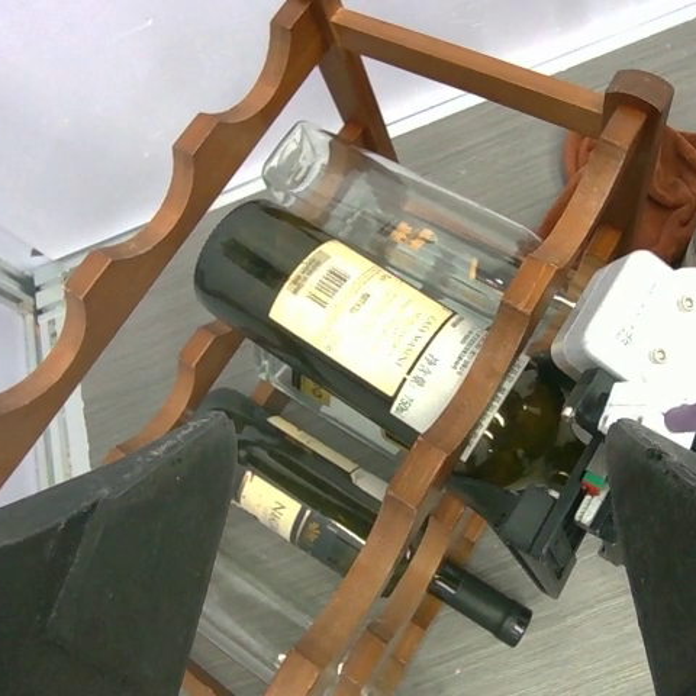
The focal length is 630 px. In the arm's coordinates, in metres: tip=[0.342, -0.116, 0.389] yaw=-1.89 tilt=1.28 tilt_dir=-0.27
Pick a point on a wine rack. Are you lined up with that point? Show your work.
Wine rack: at (332, 645)
Where the gripper would land if lowered vertically: (507, 561)
Gap right in the image ≈ -0.058 m
Gap up in the image ≈ -0.052 m
Image right, in the arm's axes = (cos(yaw), sin(yaw)) = (cos(-1.89), sin(-1.89)) = (-0.314, -0.949)
Image up, in the arm's axes = (-sin(yaw), cos(yaw)) = (0.949, -0.314)
Move = gap right · image right + gap up · image up = -0.058 · (-0.314, -0.949) + (-0.052) · (0.949, -0.314) = (-0.031, 0.071) m
Goal = tip + move = (0.342, -0.116) + (-0.031, 0.071) = (0.311, -0.045) m
Distance to move = √((-0.031)² + 0.071²) = 0.077 m
Lined up (within 0.02 m)? 0.077 ≥ 0.02, so no
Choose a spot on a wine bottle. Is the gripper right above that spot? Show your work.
Wine bottle: at (299, 493)
Where the gripper would land if lowered vertically: (507, 561)
Gap right in the image ≈ -0.142 m
Gap up in the image ≈ 0.043 m
Image right, in the arm's axes = (cos(yaw), sin(yaw)) = (cos(-1.89), sin(-1.89)) = (-0.314, -0.949)
Image up, in the arm's axes = (-sin(yaw), cos(yaw)) = (0.949, -0.314)
Move = gap right · image right + gap up · image up = -0.142 · (-0.314, -0.949) + 0.043 · (0.949, -0.314) = (0.085, 0.121) m
Goal = tip + move = (0.342, -0.116) + (0.085, 0.121) = (0.427, 0.005) m
Distance to move = √(0.085² + 0.121²) = 0.148 m
Lined up (within 0.02 m)? 0.148 ≥ 0.02, so no
